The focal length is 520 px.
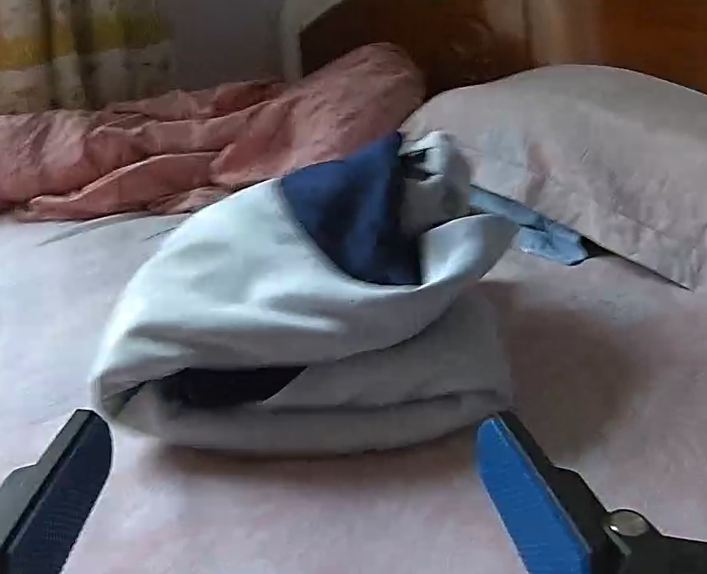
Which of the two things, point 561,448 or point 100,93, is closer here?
point 561,448

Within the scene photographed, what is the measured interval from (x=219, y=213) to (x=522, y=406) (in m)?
0.201

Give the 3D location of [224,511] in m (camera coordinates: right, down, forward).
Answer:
(-0.053, 0.097, 0.200)

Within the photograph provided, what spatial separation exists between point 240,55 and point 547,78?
1.142m

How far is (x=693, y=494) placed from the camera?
0.563ft

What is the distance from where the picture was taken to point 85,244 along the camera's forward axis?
62.3 centimetres

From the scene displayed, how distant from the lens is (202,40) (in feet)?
4.406

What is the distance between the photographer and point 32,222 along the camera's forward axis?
0.785m

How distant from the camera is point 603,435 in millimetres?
220

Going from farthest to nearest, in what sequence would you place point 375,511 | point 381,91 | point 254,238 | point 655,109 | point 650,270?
1. point 381,91
2. point 655,109
3. point 650,270
4. point 254,238
5. point 375,511

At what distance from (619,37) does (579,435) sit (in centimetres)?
75.1

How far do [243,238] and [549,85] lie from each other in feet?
1.443

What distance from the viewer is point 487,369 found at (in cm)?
23.5

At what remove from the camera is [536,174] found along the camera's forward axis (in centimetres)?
45.7

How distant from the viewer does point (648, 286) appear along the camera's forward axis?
1.203 ft

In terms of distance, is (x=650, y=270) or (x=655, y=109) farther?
(x=655, y=109)

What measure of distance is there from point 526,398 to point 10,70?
49.89 inches

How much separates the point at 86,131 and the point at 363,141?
537mm

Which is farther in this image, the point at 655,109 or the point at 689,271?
the point at 655,109

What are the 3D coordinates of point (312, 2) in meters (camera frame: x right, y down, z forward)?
(-0.101, -0.827, 1.323)

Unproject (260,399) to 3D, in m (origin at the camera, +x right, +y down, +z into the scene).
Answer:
(-0.042, 0.052, 0.229)

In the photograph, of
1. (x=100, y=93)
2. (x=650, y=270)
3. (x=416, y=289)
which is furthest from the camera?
(x=100, y=93)

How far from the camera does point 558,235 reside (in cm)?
45.1
